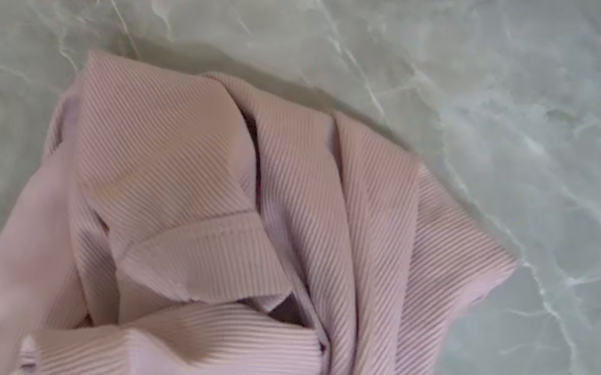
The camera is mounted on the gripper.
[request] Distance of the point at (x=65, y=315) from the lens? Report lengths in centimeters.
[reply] 18.5 cm
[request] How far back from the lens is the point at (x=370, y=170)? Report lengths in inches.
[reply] 8.6 in
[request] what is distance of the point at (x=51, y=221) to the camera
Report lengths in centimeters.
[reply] 19.3 cm
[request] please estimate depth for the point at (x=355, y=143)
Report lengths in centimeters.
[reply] 21.8 cm
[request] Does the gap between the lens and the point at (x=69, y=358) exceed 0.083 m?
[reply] yes
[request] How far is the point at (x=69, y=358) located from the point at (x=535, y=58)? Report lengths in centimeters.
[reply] 25.1 cm
